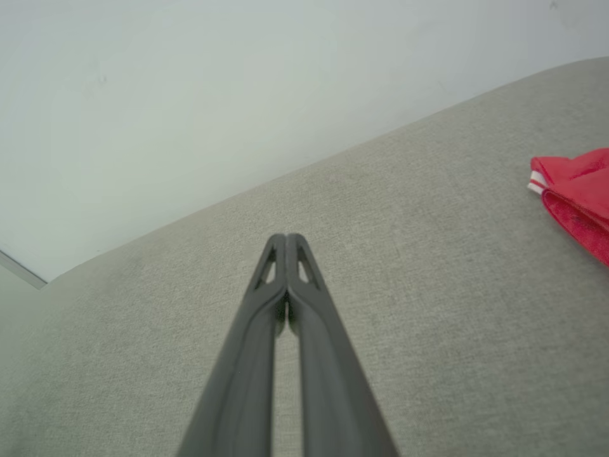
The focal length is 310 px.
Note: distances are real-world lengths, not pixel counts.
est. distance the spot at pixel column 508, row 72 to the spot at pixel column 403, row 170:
15.0 inches.
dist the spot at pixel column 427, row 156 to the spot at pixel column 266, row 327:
12.8 inches.
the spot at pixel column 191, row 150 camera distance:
25.3 inches.
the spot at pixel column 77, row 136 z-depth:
24.6 inches.
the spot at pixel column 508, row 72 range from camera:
21.5 inches.
